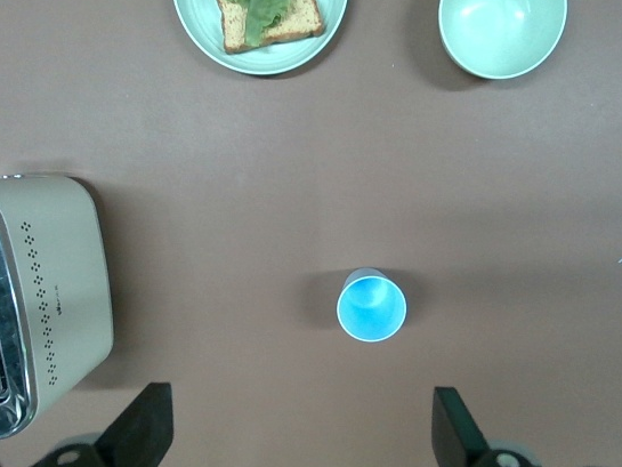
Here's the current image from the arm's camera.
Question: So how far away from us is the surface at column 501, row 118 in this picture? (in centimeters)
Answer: 53.0 cm

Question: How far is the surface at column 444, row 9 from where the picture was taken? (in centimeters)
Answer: 47.8 cm

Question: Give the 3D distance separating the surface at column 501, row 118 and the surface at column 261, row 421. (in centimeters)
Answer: 50.9 cm

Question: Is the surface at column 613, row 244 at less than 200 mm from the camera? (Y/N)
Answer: N

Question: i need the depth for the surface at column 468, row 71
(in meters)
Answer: 0.478 m

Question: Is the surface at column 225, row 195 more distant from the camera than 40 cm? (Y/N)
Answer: Y

